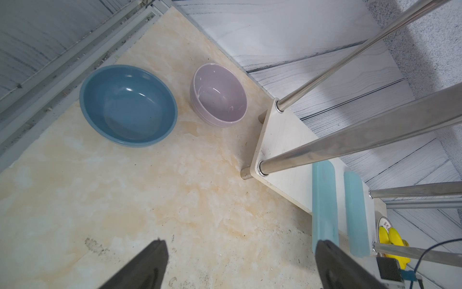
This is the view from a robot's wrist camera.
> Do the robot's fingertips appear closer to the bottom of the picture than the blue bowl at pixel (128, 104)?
Yes.
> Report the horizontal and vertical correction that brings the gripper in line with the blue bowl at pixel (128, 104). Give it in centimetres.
Left 17.3 cm and up 3.7 cm.
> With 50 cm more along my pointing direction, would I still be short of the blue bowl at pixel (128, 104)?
No.
